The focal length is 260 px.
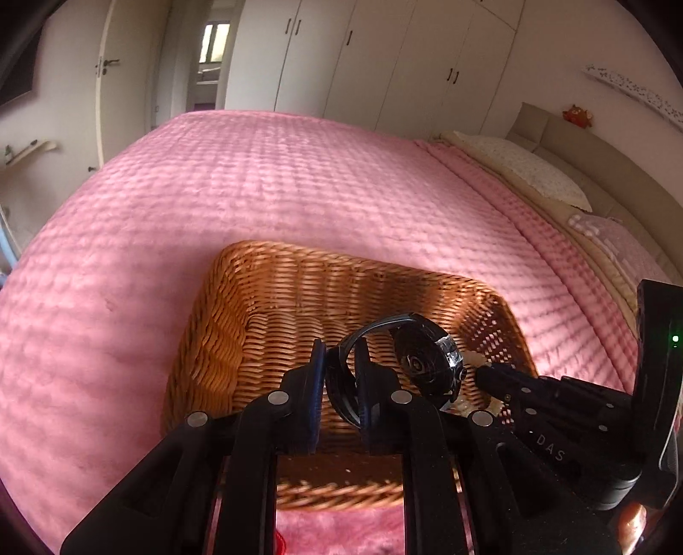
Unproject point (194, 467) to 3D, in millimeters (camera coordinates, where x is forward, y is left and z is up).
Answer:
(44, 36, -45)

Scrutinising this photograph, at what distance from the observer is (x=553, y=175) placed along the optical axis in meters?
0.778

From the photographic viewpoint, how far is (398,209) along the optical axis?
18.64 inches

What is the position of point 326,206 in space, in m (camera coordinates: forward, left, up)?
(0.406, 0.024, 0.121)

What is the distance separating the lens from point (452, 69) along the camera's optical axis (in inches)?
55.04

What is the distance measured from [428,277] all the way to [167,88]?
3802mm

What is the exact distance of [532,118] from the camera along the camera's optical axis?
1.110 meters

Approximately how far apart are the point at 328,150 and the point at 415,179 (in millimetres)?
250

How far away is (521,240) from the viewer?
1.962ft

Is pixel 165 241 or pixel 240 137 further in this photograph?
pixel 240 137

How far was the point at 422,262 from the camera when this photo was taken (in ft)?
1.194

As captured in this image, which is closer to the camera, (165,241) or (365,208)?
(165,241)

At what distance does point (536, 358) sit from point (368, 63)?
76.26 inches

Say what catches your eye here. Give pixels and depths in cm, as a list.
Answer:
- brown wicker basket (213,324): 15.9 cm
- black wristwatch (427,363): 12.9 cm

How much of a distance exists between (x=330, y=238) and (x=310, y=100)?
5.471 ft

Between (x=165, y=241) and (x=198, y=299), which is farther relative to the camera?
(x=165, y=241)

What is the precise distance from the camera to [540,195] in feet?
2.427

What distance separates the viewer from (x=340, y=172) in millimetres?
541
